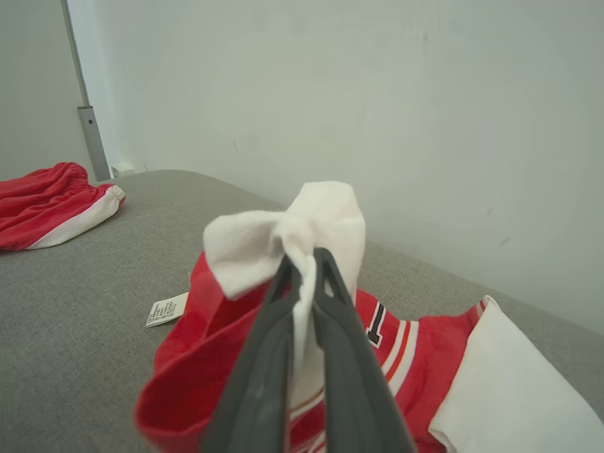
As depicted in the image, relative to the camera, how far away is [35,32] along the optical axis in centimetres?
79.0

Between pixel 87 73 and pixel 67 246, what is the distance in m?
0.811

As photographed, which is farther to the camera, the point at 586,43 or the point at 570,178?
the point at 570,178

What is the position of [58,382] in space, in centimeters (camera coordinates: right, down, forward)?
(-15.5, 9.9, 19.8)

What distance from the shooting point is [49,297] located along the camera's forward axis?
0.861ft

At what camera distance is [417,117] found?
0.432 metres

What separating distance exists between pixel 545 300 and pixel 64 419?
0.525m

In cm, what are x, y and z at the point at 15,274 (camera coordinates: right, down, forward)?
(-26.5, 4.4, 29.0)

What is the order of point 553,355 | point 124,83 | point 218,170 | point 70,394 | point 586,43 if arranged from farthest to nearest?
point 124,83, point 218,170, point 586,43, point 553,355, point 70,394

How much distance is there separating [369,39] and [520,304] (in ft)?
1.294

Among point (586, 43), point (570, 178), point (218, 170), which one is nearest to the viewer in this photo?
point (586, 43)

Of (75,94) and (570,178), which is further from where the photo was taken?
(75,94)

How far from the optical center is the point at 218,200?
450mm

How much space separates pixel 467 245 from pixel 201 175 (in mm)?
455

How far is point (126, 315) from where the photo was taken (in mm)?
245

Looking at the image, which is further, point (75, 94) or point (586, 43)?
point (75, 94)

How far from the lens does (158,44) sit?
0.731 m

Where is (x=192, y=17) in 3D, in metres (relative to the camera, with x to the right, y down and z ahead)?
(-0.224, -0.429, 0.636)

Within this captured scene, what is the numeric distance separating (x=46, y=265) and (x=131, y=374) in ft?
0.571

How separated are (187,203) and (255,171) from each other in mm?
275

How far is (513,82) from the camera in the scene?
1.147 ft

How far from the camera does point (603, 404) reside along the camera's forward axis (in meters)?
0.194

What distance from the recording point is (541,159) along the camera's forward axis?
356 millimetres
